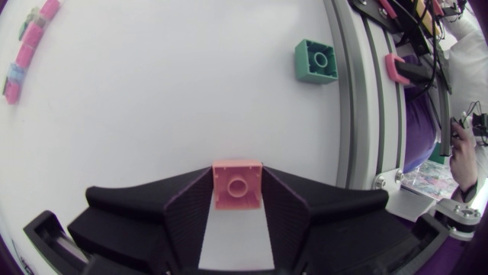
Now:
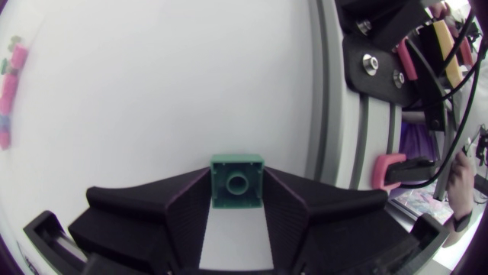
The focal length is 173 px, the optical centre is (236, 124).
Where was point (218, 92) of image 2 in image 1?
[269, 12]
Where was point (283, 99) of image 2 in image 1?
[311, 23]
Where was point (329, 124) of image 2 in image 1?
[346, 31]
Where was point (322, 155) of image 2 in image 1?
[348, 54]
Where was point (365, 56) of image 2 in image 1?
out of view
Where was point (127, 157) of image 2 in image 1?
[192, 53]
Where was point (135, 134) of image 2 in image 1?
[203, 34]
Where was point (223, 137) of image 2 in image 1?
[277, 39]
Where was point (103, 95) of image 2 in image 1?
[169, 11]
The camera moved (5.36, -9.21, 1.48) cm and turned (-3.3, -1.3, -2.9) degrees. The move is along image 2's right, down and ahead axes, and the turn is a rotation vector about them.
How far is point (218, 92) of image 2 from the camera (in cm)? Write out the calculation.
Match in image 1: (269, 12)
Lens distortion: too large to triangulate
Estimated depth: about 11.9 cm
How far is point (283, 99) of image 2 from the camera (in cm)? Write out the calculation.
Match in image 1: (311, 23)
Lens distortion: too large to triangulate
Estimated depth: about 12.5 cm
